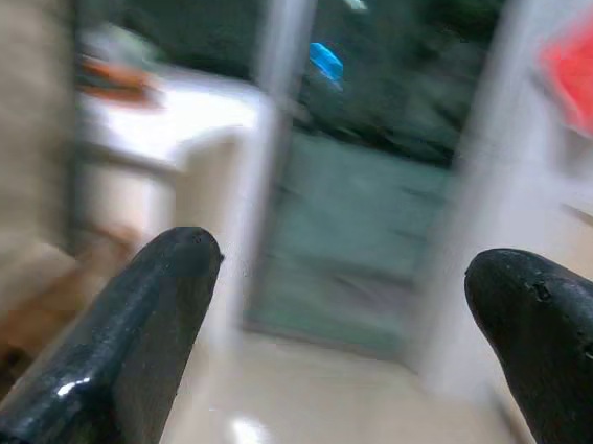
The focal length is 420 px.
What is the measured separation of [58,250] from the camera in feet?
1.806

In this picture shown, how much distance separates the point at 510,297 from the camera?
8.2cm

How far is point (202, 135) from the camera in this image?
2.666ft

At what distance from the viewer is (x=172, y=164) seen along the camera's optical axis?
0.734 metres

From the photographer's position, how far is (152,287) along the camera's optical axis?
71 mm

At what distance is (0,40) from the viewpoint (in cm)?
40.7

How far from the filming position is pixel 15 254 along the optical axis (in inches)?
18.84

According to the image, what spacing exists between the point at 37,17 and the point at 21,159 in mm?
146

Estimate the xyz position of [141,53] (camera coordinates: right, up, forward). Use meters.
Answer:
(-0.374, 0.407, 1.046)

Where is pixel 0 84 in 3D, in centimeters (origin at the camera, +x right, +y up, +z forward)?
(-28.0, 13.1, 41.5)

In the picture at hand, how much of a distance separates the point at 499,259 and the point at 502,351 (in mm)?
20

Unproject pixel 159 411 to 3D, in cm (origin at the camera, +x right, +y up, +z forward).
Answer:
(-2.3, -3.2, 7.3)

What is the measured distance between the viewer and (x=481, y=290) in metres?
0.095

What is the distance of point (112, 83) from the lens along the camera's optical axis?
0.917 meters

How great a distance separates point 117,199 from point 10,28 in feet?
1.164
